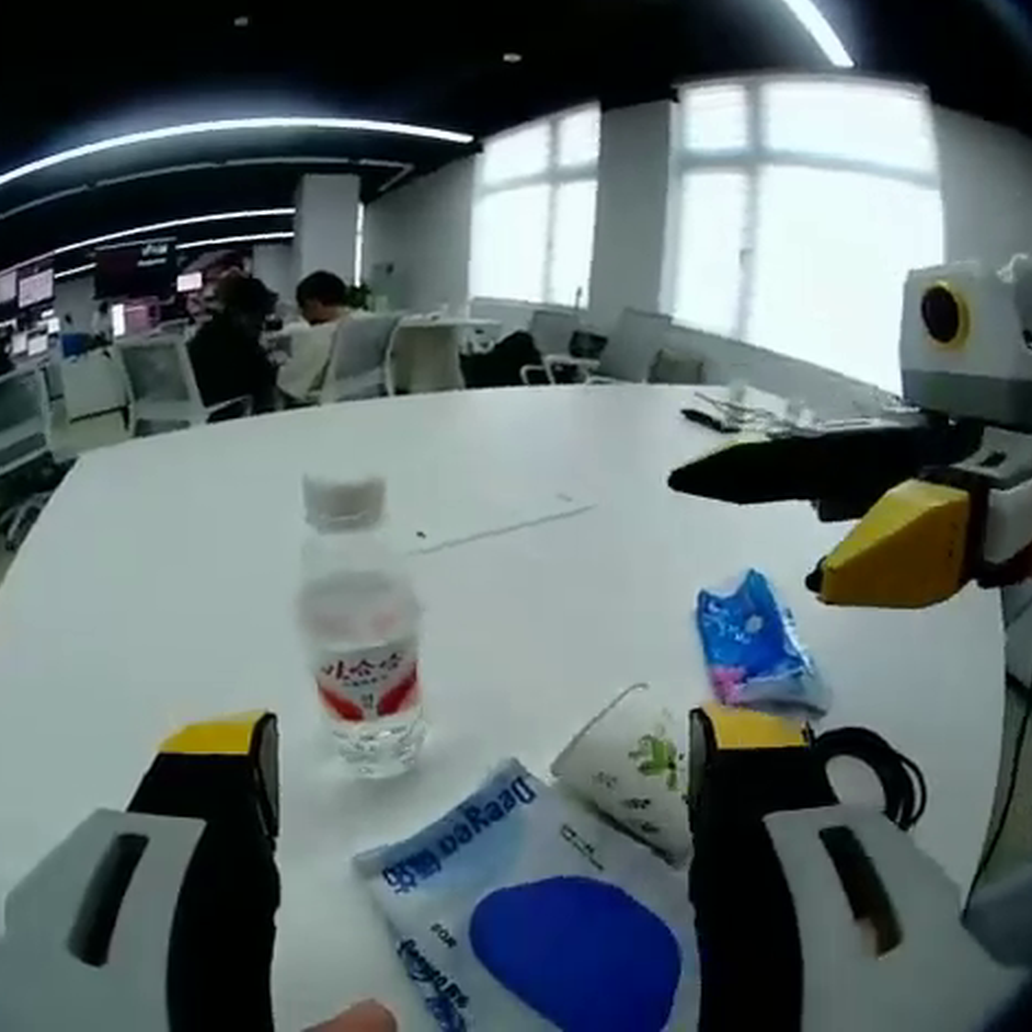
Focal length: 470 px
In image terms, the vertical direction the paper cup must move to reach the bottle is up.
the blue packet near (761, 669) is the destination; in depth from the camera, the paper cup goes farther
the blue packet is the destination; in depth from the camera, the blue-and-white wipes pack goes farther
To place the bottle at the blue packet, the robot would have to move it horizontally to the right in the image.
